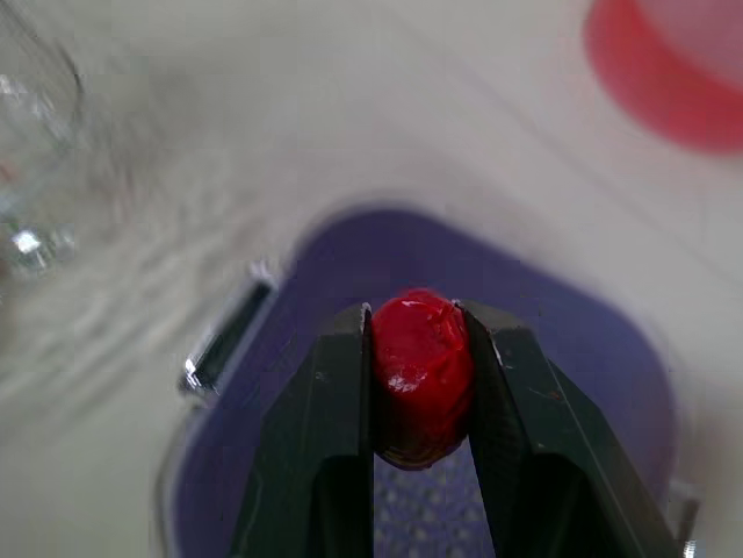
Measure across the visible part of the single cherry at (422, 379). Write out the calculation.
Physical span: about 3.2 cm
Endpoints: (420, 288), (424, 467)
Apparent span = sqrt((424 - 420)^2 + (467 - 288)^2) = 179 px
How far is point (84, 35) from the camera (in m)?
0.26
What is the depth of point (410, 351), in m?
0.08
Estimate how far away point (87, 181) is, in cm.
23.4
